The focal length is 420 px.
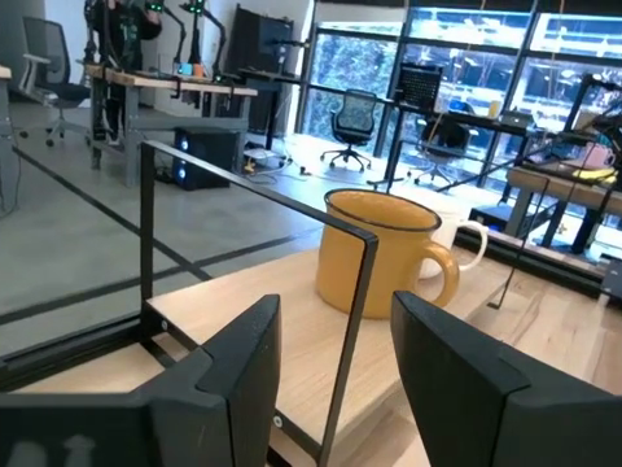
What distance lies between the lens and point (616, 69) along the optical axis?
3.578 m

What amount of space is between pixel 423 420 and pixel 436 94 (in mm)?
3862

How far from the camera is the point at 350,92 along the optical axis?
15.529 feet

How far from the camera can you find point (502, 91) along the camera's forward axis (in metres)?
4.058

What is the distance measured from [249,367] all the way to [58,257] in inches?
95.76

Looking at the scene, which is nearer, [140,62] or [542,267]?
[542,267]

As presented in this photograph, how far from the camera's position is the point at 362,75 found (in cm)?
480.8

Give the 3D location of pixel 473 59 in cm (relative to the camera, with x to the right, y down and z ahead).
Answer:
(158.8, -170.6, 415.9)

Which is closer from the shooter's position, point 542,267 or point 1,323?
point 542,267

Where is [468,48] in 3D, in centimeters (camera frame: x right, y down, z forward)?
(154.6, -181.8, 418.1)

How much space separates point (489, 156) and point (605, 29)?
52.76 inches

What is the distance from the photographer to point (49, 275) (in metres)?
1.952

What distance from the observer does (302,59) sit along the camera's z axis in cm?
495.8

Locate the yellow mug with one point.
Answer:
[376, 253]

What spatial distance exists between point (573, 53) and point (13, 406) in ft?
15.189

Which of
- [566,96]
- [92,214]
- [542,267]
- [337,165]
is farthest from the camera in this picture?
[337,165]

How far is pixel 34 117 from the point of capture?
4508mm

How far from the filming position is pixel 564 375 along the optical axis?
0.063 m
